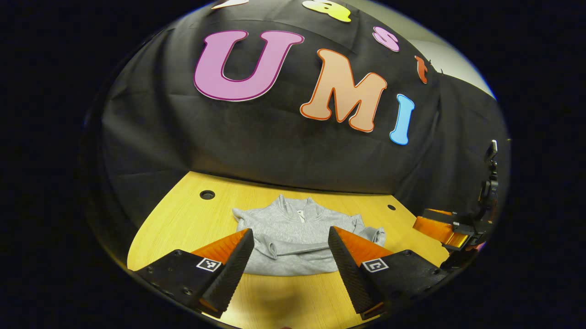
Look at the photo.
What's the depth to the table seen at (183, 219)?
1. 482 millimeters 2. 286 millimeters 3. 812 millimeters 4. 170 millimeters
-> 2
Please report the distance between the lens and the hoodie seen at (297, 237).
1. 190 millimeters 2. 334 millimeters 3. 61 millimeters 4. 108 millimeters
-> 2
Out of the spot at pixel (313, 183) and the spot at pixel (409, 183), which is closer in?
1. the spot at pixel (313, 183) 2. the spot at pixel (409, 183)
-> 1
